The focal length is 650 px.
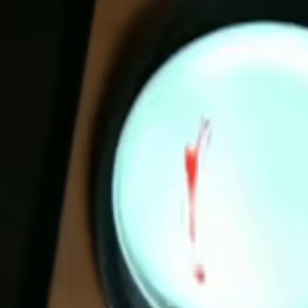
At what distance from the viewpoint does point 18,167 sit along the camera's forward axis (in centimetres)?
34.3

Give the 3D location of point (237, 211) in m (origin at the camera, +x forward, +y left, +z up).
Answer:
(0.379, -0.046, -0.034)

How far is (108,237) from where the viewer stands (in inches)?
13.66

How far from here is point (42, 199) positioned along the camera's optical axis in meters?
0.344

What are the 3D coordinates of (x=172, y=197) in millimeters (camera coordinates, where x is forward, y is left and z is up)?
(366, -9, -25)

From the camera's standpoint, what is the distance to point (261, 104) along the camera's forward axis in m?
0.391

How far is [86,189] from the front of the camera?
1.168 feet

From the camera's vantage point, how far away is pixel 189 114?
0.373 meters

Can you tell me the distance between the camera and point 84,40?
1.131 ft

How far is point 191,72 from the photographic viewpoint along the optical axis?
0.370m

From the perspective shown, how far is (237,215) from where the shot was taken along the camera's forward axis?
1.243 feet

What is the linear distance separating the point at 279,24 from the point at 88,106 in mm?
114

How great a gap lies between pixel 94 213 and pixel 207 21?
0.128m

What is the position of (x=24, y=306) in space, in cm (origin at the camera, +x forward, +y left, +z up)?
(33.6, 6.9, -8.2)
